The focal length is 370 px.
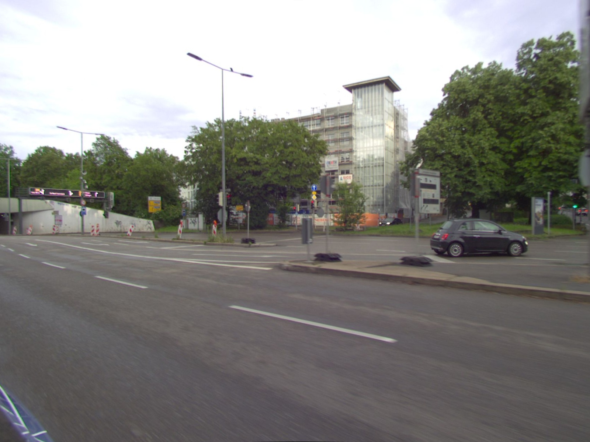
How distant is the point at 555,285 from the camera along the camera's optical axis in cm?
670

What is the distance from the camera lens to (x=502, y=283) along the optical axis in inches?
275

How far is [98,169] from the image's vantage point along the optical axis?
76858mm

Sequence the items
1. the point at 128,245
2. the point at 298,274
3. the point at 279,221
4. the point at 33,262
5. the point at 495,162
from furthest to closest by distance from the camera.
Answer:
the point at 279,221 > the point at 495,162 > the point at 128,245 > the point at 33,262 > the point at 298,274

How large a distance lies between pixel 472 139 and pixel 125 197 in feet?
189

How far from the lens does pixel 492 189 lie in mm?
33957

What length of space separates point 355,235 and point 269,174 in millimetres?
16516

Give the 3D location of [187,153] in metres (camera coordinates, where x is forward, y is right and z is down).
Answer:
(46.02, -13.36, -8.25)

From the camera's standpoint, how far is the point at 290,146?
51.0 meters

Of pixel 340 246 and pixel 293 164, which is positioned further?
pixel 293 164

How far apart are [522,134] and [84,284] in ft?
120

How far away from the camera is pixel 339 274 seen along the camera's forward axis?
351 inches

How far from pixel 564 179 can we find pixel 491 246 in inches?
878

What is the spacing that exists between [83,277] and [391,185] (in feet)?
186

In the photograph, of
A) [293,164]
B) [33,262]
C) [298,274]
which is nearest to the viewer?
[298,274]

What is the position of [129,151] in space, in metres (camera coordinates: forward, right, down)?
(76.07, -33.92, -13.95)

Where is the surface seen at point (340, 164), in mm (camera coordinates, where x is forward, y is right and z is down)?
(62626, 7684, -9438)

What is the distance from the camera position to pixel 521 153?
36.6m

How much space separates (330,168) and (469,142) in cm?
2995

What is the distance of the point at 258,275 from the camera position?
972cm

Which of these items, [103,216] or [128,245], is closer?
[128,245]

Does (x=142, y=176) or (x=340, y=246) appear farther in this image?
(x=142, y=176)

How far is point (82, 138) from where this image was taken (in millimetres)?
41180
